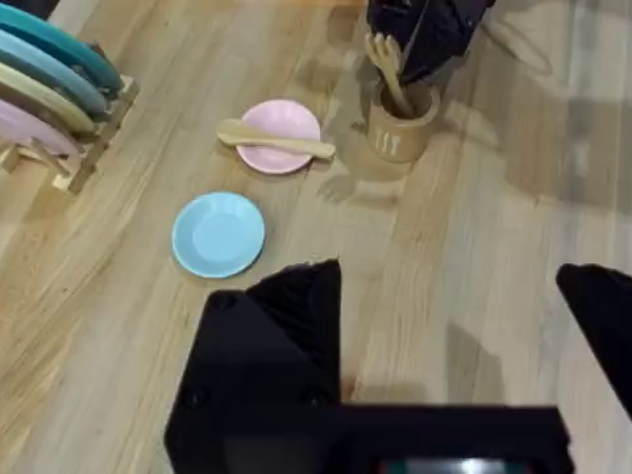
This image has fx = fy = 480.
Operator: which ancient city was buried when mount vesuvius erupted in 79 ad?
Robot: pompeii was buried under ash when vesuvius erupted.
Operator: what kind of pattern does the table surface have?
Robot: it has a light wood grain pattern running in long streaks.
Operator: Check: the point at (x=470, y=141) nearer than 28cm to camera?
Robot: no
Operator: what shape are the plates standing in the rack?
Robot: round and flat
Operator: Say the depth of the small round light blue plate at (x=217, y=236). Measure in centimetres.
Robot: 42.1cm
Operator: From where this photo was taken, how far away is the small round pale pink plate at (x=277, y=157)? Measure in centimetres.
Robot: 44.6cm
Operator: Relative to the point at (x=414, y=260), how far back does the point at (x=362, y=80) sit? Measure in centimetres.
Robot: 7.3cm
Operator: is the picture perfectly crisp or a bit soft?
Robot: soft
